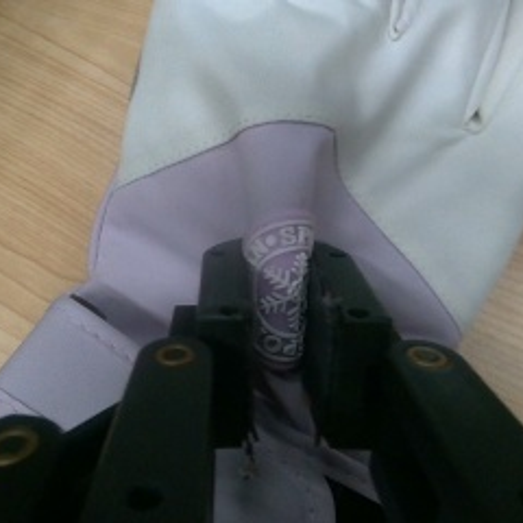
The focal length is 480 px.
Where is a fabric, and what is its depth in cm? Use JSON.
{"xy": [356, 125], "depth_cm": 11.0}
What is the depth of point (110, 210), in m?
0.112
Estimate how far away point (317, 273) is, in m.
0.091
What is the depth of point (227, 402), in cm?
7.7
